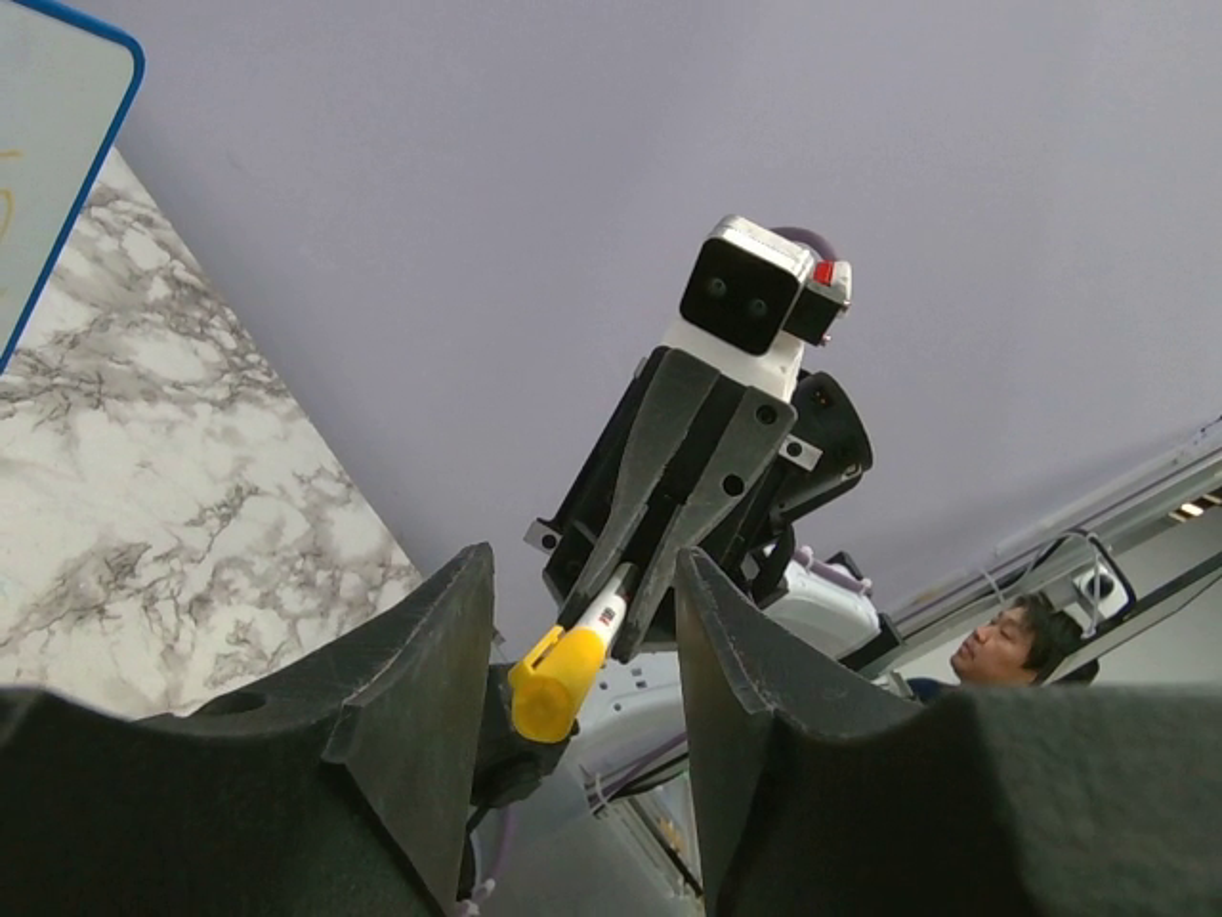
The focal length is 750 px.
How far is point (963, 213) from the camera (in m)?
0.706
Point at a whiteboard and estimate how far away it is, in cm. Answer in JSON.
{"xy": [69, 67], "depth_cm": 31.9}
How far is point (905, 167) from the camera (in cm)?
70.0
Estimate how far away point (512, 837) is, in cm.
67.5
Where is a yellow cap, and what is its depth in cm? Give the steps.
Pixel: (554, 677)
Endpoints: (517, 665), (585, 697)
Apparent size = √((585 − 517)² + (697 − 665)²) = 75 px
Actual size ≈ 1.4 cm
Depth = focal length × actual size / apparent size = 750 × 1.4 / 75 = 14.0 cm
